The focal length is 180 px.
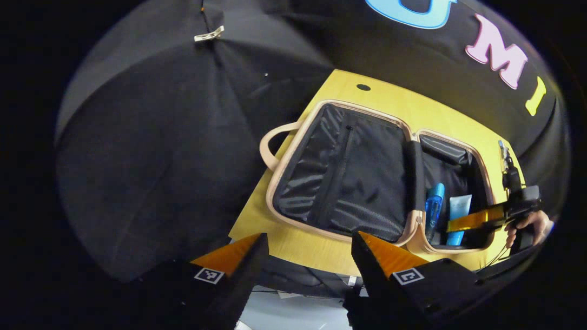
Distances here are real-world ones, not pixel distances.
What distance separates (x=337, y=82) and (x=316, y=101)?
0.17 metres

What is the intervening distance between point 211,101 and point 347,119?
1.301 feet

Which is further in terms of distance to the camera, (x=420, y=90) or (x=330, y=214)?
(x=420, y=90)

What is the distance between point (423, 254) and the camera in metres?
0.21

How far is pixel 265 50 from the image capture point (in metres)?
0.48

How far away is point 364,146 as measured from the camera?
1.053ft

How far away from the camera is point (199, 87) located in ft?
1.33

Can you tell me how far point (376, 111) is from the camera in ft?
1.15

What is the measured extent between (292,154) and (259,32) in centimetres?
49.7

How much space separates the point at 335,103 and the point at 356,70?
37.3cm

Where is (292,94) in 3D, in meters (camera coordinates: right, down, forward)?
(-0.011, -0.327, 0.672)

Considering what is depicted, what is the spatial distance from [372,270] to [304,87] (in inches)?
29.27

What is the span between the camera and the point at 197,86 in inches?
15.73

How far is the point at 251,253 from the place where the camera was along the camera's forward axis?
0.344ft

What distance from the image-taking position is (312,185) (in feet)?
0.94

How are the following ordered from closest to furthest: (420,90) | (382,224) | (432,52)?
(382,224) < (432,52) < (420,90)

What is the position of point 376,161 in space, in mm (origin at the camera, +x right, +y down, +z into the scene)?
(155, -7, 302)

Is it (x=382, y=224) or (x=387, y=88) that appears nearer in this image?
(x=382, y=224)

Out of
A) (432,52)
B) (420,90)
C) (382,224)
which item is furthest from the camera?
(420,90)

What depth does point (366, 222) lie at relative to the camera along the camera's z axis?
24.4cm

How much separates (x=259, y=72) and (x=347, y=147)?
46.3 cm

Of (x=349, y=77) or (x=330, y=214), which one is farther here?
(x=349, y=77)

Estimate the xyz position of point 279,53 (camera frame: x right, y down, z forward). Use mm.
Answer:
(-64, -453, 509)
